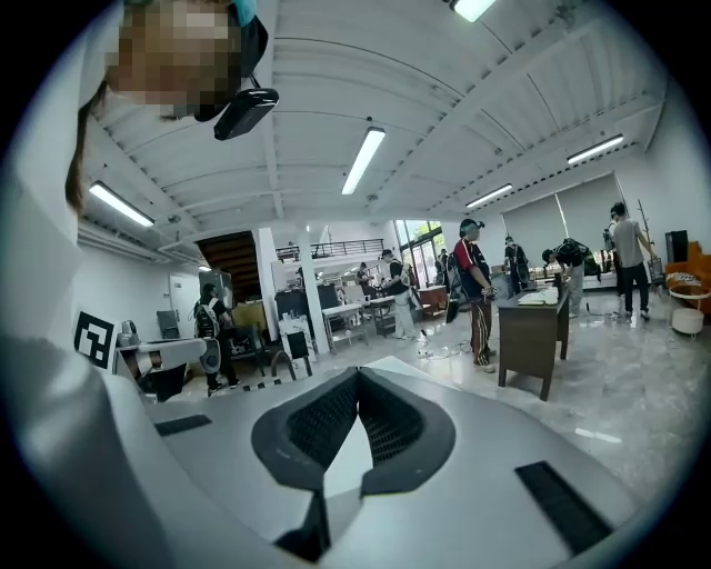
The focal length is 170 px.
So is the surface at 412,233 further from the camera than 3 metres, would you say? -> Yes.
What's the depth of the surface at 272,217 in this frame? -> 2.68 metres.
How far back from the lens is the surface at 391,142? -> 1.74 metres.
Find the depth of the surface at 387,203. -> 3.46 metres.
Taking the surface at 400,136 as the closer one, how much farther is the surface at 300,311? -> 1.28 metres.
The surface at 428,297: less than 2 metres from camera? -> No.
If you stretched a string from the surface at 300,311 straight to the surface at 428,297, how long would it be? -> 2.85 metres.
